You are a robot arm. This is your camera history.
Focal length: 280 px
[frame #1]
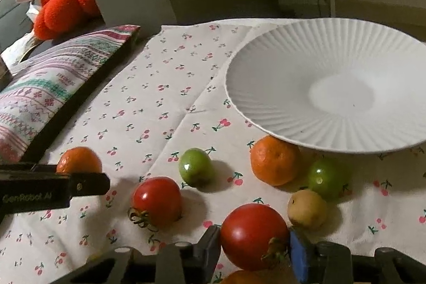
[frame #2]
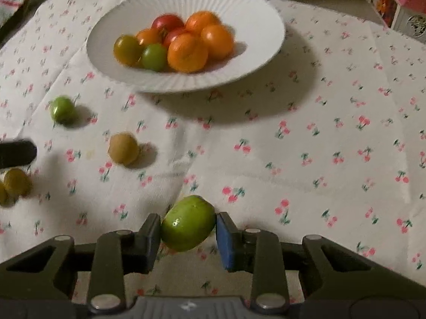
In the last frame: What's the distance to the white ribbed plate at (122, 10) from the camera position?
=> 12.2 inches
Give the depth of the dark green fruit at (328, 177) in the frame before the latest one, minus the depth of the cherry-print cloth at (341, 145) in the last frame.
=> -1.8 inches
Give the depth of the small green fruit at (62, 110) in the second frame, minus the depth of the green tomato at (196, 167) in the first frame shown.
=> 1.9 inches
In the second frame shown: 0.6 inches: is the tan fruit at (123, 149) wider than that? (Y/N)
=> Y
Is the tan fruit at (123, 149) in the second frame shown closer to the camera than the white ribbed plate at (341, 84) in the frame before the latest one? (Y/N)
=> Y
